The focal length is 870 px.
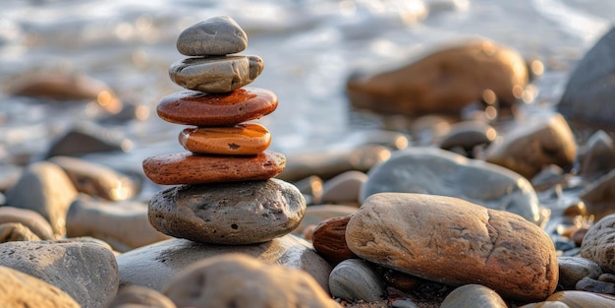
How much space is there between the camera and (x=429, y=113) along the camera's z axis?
11453mm

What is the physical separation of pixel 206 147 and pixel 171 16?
13.6m

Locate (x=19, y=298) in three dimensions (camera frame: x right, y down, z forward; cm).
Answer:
(-96, 48, 290)

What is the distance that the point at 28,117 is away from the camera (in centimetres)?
1181

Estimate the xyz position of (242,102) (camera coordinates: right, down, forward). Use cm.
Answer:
(-33, -26, 445)

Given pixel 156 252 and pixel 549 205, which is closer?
pixel 156 252

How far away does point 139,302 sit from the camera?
2490mm

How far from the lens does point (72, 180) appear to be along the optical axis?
8617 mm

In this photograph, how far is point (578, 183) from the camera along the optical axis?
7.73m

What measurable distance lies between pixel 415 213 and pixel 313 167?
454cm

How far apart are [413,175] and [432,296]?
250 cm

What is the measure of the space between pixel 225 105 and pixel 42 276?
1221mm

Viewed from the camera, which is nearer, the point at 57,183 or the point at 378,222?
the point at 378,222

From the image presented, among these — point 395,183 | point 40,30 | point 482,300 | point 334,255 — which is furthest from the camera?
point 40,30

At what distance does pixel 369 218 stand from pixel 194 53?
123 cm

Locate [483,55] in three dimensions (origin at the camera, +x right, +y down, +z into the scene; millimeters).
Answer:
(2385, -1329, 11773)

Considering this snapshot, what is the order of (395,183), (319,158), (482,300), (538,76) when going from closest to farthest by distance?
(482,300) < (395,183) < (319,158) < (538,76)

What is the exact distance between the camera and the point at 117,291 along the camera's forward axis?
417cm

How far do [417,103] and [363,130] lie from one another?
4.15 feet

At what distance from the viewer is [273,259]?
14.8 feet

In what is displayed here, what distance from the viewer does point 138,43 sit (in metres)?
16.0

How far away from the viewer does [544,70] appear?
503 inches

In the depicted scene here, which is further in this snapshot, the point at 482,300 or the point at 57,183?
the point at 57,183
